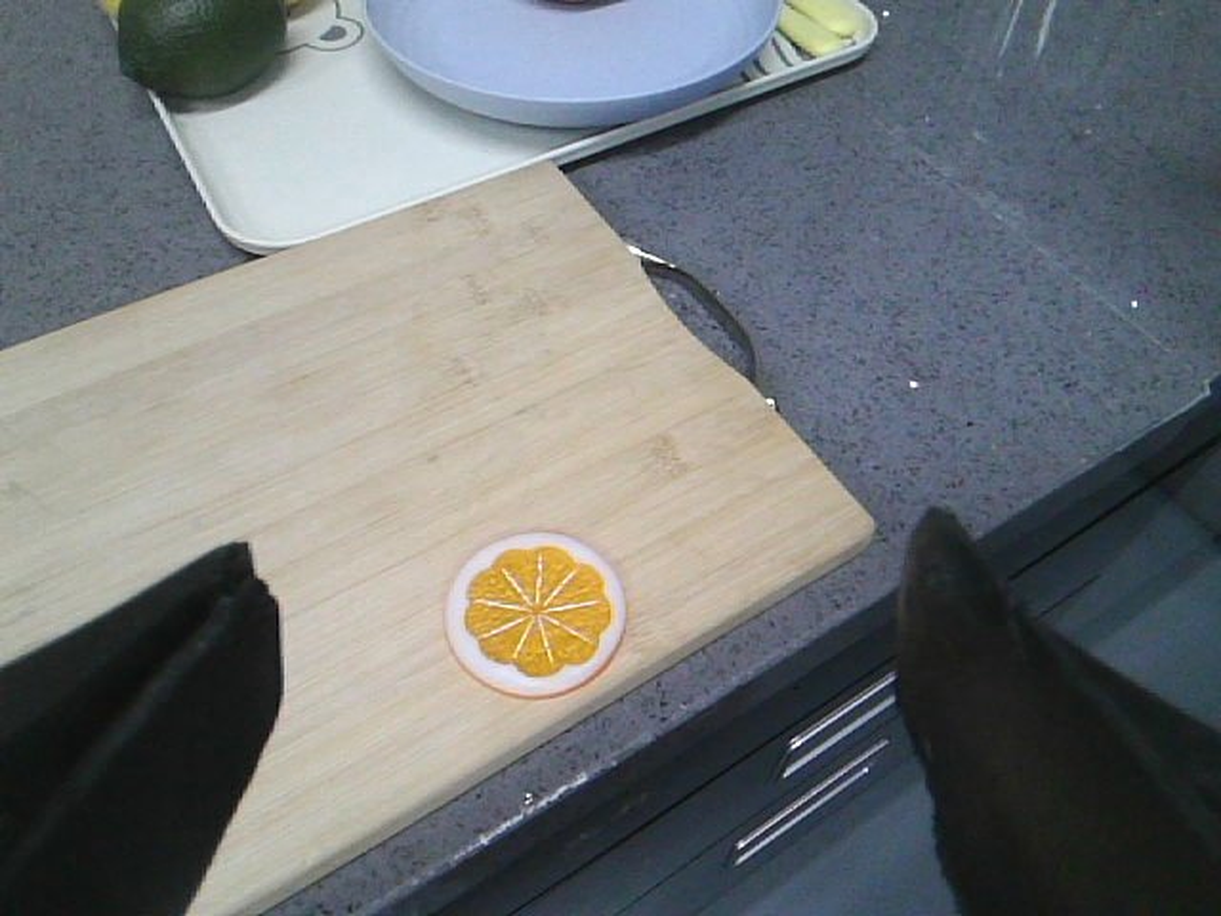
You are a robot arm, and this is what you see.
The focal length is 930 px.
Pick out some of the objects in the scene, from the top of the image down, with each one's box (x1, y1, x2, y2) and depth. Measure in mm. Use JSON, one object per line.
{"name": "white tray", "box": [153, 0, 878, 254], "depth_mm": 478}
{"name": "blue plate", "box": [366, 0, 782, 128], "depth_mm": 521}
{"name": "wooden cutting board", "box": [0, 164, 872, 914], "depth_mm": 358}
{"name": "orange slice coaster", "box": [445, 532, 626, 698], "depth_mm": 305}

